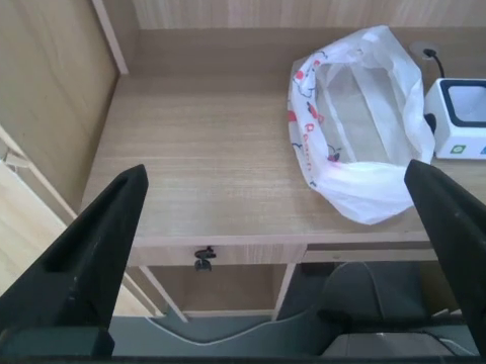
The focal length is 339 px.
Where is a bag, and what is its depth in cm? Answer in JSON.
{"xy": [355, 121], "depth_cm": 55.4}
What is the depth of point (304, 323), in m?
1.059
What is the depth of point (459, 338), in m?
1.067
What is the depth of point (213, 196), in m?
0.476
